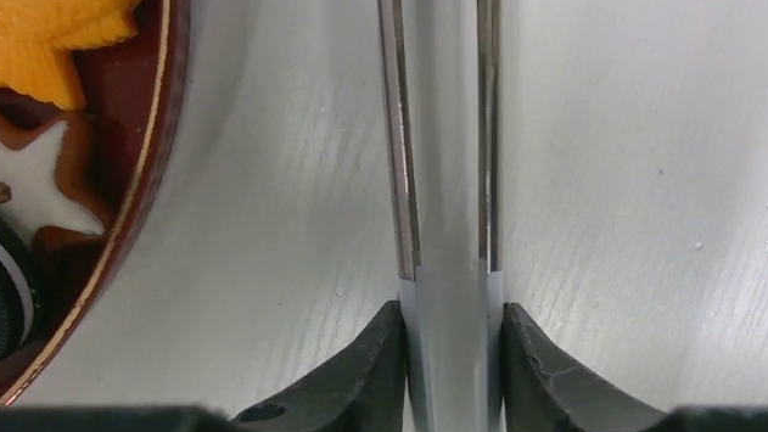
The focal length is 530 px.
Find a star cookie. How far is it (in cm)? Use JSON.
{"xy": [20, 174], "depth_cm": 13.1}
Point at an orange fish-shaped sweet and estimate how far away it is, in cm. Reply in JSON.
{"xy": [48, 6], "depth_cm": 12.3}
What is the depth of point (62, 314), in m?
0.138
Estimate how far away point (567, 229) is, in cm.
15.2
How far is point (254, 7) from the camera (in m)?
0.140
